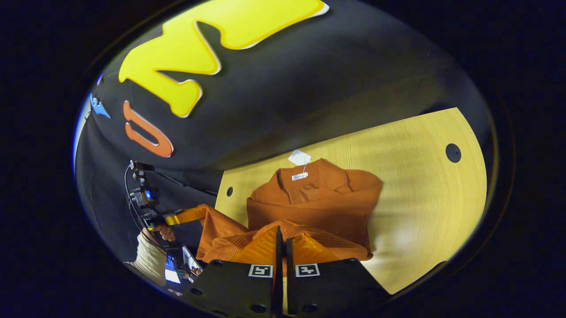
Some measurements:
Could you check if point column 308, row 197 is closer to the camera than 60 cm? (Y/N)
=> Y
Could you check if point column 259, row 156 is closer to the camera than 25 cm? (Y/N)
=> N
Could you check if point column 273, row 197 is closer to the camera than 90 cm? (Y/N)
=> Y
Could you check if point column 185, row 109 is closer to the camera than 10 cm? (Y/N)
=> N
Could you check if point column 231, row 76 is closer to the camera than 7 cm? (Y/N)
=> N
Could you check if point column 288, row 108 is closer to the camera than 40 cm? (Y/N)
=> Y
